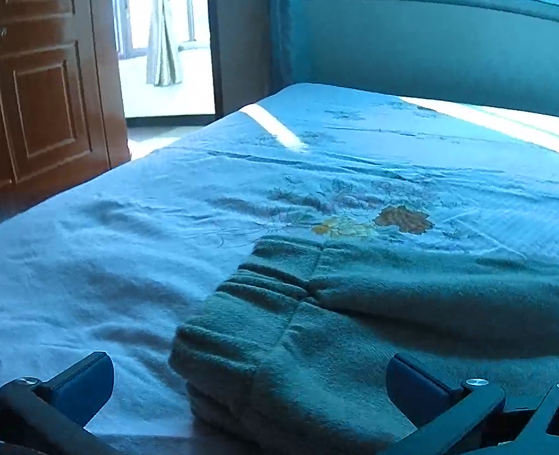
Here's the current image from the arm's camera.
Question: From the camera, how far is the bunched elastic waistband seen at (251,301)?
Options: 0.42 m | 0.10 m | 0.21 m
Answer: 0.21 m

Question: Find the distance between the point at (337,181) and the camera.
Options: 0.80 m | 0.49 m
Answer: 0.49 m

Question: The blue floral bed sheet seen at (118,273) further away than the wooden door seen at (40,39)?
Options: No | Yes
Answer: No

